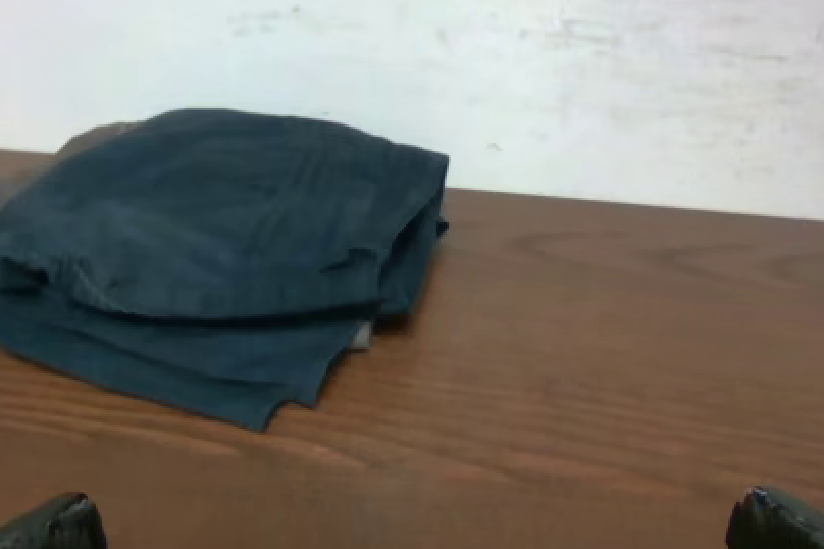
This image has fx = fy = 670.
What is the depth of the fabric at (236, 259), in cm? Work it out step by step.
Real size ≈ 25.2 cm
Edges: (16, 197), (412, 309)
Size in the image = √((412 − 16)² + (309 − 197)²) = 412 px
Depth = focal length × real size / size in the image = 670 × 25.2 / 412 = 41.0 cm
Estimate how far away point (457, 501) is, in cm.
30.8
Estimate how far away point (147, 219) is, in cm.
41.5
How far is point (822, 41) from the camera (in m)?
0.529
